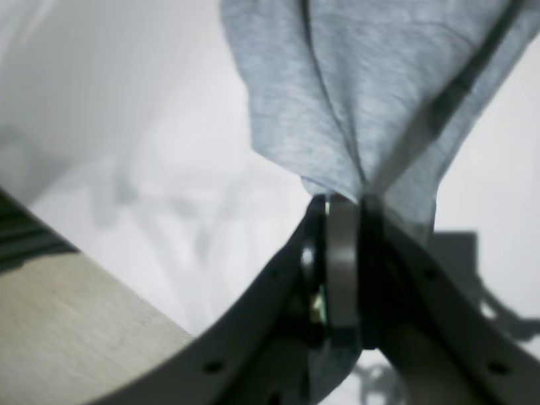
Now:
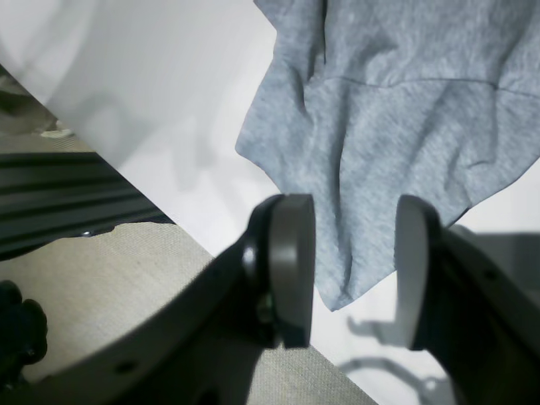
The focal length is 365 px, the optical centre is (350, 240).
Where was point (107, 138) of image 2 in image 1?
[13, 176]
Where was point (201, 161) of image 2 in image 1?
[121, 198]
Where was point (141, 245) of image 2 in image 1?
[57, 271]
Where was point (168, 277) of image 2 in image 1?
[90, 305]
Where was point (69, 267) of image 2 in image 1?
out of view
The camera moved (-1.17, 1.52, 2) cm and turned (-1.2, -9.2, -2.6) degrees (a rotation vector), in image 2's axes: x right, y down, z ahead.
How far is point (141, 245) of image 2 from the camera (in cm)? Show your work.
In image 1: (57, 271)
Lens distortion: small
With the camera's turn undone = (57, 271) rotated by (1.2, 9.2, 2.6) degrees = (142, 250)
Shift in y = 250 − 245 = 5 px, too small to triangulate
Depth ≈ 106.9 cm
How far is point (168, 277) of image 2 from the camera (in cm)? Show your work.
In image 1: (90, 305)
Lens distortion: small
With the camera's turn undone = (90, 305) rotated by (1.2, 9.2, 2.6) degrees = (168, 282)
Shift in y = 282 − 277 = 5 px, too small to triangulate
Depth ≈ 106.4 cm
